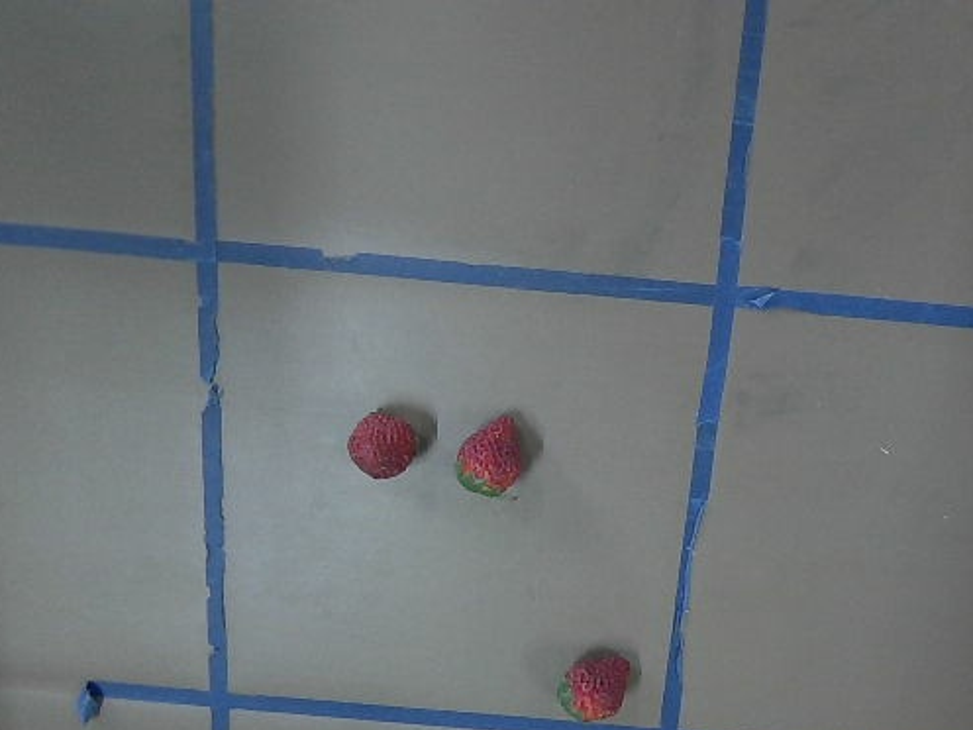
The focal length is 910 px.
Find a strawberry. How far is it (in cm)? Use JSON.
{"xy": [385, 440], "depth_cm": 42.1}
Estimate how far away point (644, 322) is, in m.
0.431
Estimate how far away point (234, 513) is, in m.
0.460
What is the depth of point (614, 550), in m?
0.464
